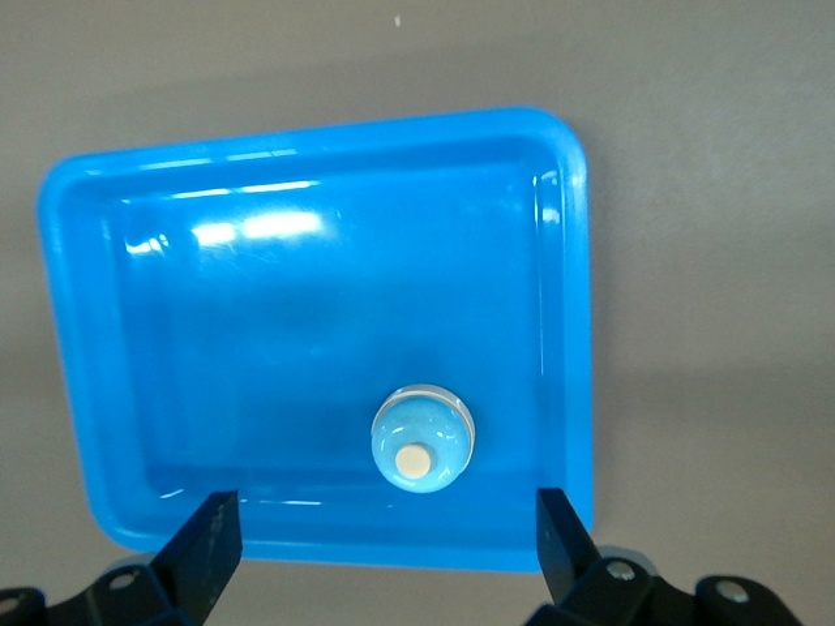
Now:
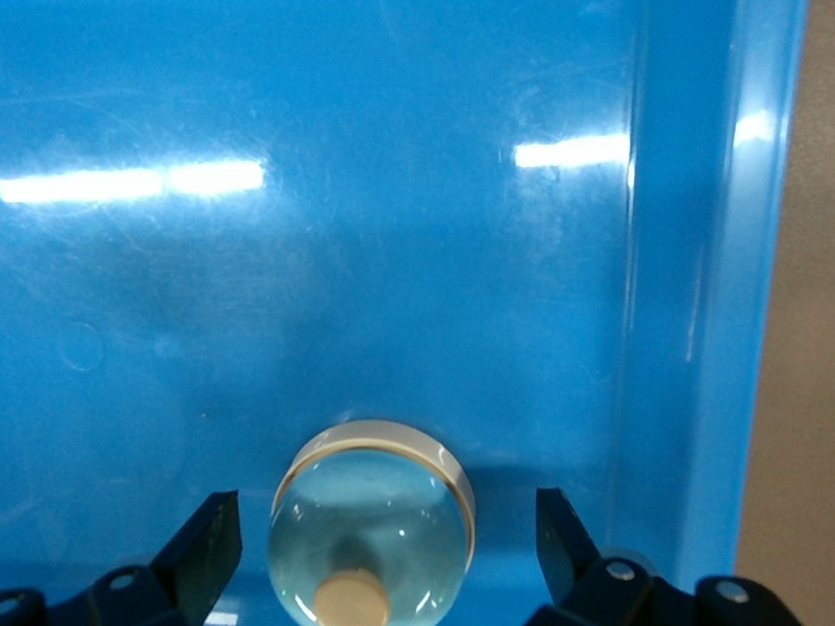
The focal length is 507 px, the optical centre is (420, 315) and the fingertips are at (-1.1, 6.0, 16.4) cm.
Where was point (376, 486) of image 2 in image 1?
[424, 411]
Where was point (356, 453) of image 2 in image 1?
[415, 397]
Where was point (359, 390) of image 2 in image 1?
[413, 369]
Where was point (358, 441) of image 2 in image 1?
[415, 392]
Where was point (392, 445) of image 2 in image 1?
[432, 394]
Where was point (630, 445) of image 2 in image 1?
[545, 392]
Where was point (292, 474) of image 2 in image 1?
[383, 408]
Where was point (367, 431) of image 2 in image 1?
[419, 388]
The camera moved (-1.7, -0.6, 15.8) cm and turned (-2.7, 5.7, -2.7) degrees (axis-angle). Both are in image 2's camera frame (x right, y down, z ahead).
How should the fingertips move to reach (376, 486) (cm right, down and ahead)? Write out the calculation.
Match in image 1: (424, 411)
Lens distortion: small
With the camera's turn undone = (424, 411) rotated by (2.7, -5.7, 2.7) degrees = (370, 386)
Shift in y = 386 − 486 = -100 px
Pixels from centre = 386 − 315 = 71 px
Depth = (focal length × move down − pixels from centre × move ahead) ÷ shift = (507 × (-0.6) − 71 × 15.8) ÷ (-100) = (-304.2 − 1121.8) ÷ (-100) = -1426 ÷ (-100) = 14.3 cm
Right of the camera = (x − centre x) × depth ÷ focal length = (376 − 420) × 14.3 ÷ 507 = -1.2 cm
Down from the camera = (y − centre y) × depth ÷ focal length = (486 − 315) × 14.3 ÷ 507 = 4.8 cm
From the fingertips = (right, down, depth) − fingertips = (-1.2, 4.8, 14.3) − (-1.1, 6.0, 16.4) = (-0.1, -1.2, -2.1) cm
If I closed now, would that point be between the fingertips? maybe
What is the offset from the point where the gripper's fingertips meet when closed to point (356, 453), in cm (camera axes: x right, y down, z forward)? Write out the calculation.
Match in image 1: (415, 397)
Lens distortion: small
With the camera's turn undone = (415, 397) rotated by (2.7, -5.7, 2.7) degrees = (361, 372)
Shift in y = 372 − 453 = -81 px
Pixels from centre = 372 − 315 = 57 px
Depth = (focal length × move down − pixels from centre × move ahead) ÷ shift = (507 × (-0.6) − 57 × 15.8) ÷ (-81) = (-304.2 − 900.6) ÷ (-81) = -1204.8 ÷ (-81) = 14.9 cm
Right of the camera = (x − centre x) × depth ÷ focal length = (356 − 420) × 14.9 ÷ 507 = -1.9 cm
Down from the camera = (y − centre y) × depth ÷ focal length = (453 − 315) × 14.9 ÷ 507 = 4.1 cm
From the fingertips = (right, down, depth) − fingertips = (-1.9, 4.1, 14.9) − (-1.1, 6.0, 16.4) = (-0.8, -1.9, -1.5) cm
If I closed now, would that point be between the fingertips? no
